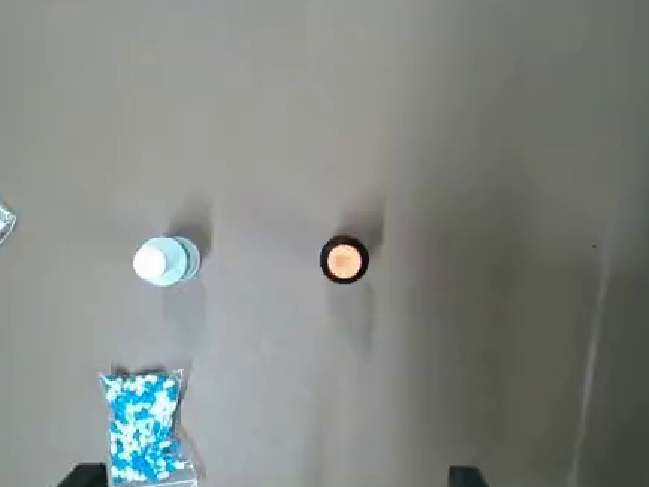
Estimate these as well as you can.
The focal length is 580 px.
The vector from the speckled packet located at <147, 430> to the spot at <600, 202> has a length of 20.4 inches.
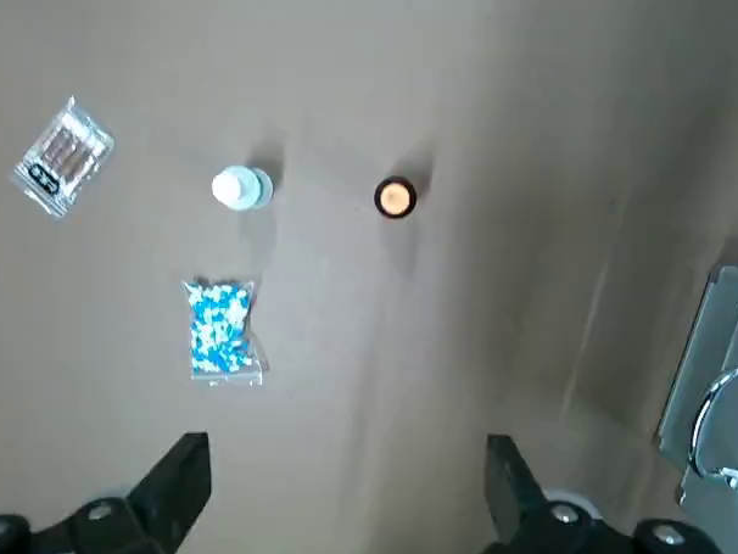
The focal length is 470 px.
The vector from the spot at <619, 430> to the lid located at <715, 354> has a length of 5.9 inches.
